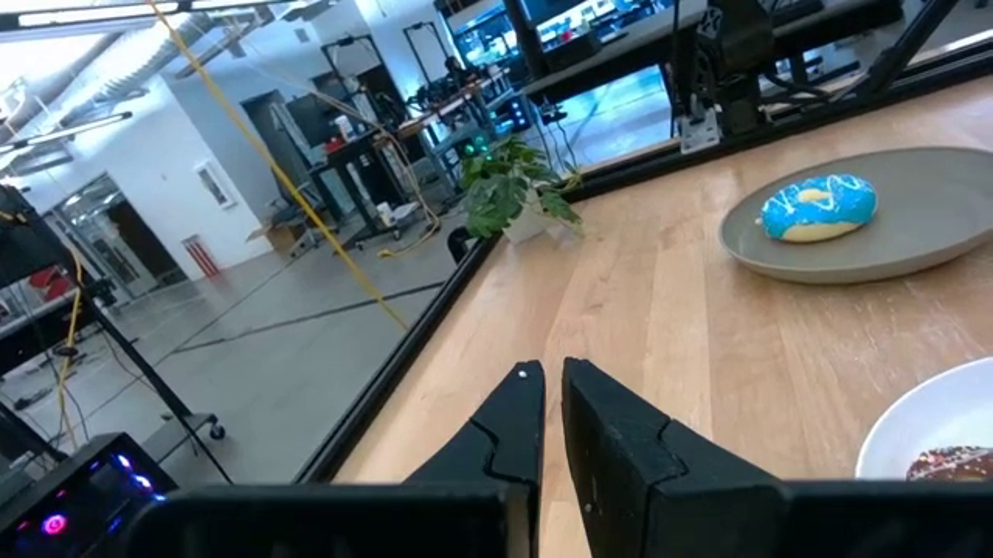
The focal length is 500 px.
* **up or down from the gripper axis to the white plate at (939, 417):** down
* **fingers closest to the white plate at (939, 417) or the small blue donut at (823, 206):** the white plate
